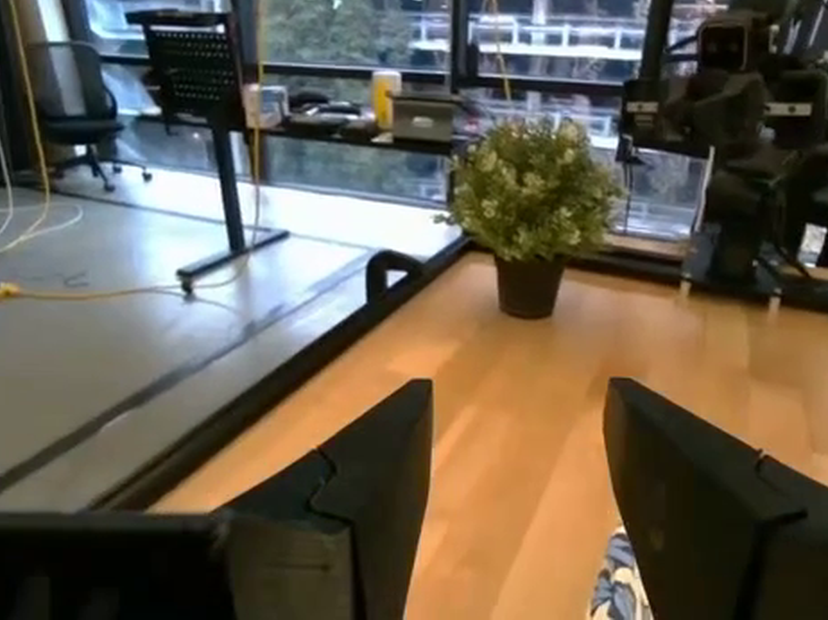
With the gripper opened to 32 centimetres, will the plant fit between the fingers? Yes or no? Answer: yes
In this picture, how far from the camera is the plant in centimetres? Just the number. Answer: 58.0
